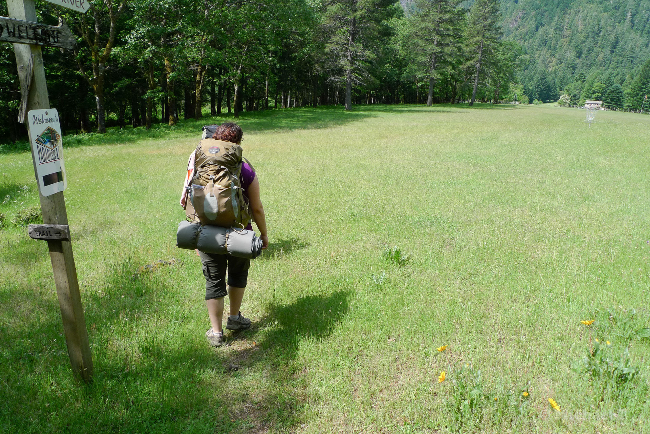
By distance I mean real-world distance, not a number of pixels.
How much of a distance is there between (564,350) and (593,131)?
77.0ft

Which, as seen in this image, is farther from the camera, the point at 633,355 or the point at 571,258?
the point at 571,258

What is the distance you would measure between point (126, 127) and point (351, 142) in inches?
996

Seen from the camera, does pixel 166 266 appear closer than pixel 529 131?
Yes

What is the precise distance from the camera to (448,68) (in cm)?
5444

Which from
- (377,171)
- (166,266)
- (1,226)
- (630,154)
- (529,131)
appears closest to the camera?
(166,266)

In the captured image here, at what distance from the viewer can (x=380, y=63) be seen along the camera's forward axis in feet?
166

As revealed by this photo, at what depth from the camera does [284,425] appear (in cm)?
289

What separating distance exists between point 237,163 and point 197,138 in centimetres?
2017

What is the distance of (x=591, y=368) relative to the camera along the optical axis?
3.16 metres

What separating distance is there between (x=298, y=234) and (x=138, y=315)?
125 inches

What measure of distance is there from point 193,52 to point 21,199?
17.8 metres

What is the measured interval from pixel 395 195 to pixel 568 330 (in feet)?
18.8

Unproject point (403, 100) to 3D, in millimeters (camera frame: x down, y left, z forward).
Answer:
(-23740, -16132, 77125)

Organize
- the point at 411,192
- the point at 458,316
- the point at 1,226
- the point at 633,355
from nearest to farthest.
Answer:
the point at 633,355
the point at 458,316
the point at 1,226
the point at 411,192

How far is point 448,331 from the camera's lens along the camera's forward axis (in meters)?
3.95

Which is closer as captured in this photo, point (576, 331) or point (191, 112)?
point (576, 331)

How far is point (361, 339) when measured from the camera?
3865mm

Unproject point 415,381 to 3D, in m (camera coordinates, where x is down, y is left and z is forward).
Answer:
(1.44, -0.79, 3.30)

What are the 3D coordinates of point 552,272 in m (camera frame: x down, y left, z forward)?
(0.75, -3.12, 5.16)

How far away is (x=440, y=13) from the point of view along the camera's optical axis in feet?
177

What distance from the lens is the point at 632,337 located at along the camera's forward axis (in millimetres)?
3678

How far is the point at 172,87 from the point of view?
28.5m
